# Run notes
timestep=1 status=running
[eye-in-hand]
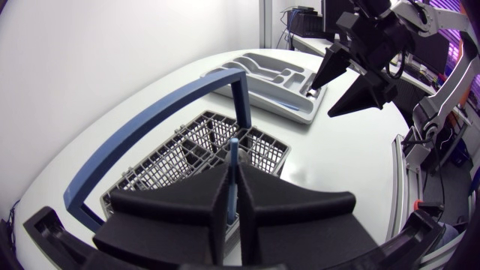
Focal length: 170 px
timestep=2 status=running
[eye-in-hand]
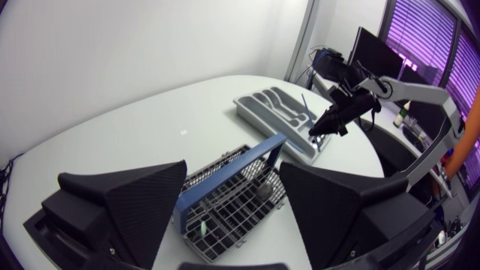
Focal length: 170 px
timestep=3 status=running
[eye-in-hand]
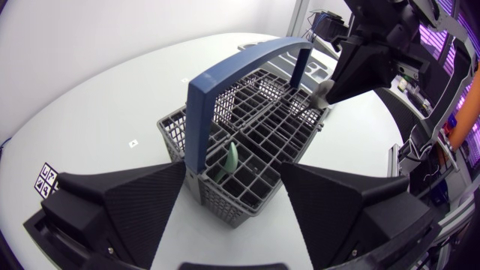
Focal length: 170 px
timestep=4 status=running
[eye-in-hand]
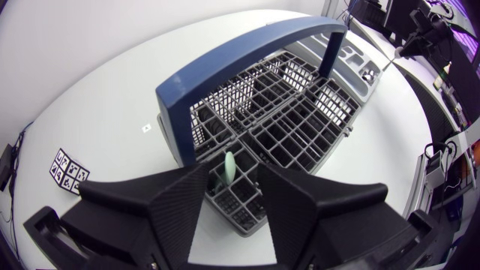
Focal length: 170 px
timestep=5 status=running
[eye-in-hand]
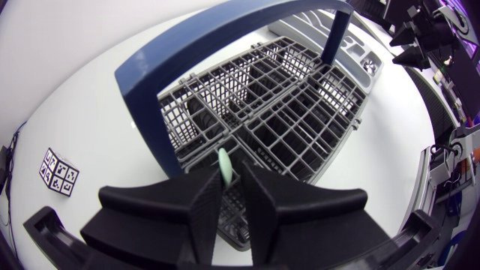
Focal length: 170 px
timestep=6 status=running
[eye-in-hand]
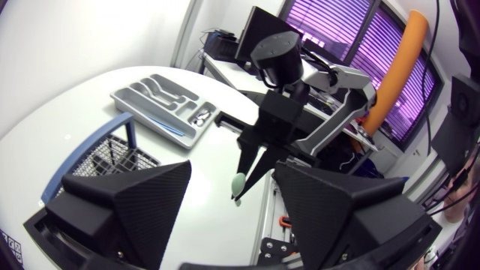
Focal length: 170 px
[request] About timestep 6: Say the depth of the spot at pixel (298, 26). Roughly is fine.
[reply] 76 in.
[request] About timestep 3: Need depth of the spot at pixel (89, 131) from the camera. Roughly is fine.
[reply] 11 in.
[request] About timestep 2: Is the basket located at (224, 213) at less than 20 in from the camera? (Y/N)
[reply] Y.
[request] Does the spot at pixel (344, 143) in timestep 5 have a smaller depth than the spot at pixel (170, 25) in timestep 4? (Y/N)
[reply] Y.
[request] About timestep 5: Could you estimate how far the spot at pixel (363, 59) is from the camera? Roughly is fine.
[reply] 14 in.
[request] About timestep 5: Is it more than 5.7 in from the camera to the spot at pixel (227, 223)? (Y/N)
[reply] N.
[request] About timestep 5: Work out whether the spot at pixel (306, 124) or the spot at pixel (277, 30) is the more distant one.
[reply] The spot at pixel (277, 30).
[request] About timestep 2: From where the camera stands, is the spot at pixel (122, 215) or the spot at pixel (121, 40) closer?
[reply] The spot at pixel (122, 215).
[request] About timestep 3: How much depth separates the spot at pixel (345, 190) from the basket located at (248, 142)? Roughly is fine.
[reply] 5 in.
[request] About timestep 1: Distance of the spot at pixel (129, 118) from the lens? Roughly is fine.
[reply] 19 in.
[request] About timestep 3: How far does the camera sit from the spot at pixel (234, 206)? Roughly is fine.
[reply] 5 in.
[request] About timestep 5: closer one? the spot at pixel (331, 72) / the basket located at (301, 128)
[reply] The basket located at (301, 128).
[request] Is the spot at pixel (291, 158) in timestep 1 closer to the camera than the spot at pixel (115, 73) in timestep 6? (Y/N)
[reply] Y.
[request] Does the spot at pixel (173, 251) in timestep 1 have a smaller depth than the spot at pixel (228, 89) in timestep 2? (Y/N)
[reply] Y.
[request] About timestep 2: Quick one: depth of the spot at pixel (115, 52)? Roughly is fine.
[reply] 18 in.
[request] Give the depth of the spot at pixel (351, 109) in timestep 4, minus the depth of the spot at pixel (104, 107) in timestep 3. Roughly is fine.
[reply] -6 in.
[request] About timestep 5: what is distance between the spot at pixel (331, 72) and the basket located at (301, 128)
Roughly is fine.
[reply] 4 in.
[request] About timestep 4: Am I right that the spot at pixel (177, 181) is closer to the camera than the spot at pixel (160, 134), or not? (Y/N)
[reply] Y.
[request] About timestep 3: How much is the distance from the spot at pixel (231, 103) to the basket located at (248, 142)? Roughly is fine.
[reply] 3 in.
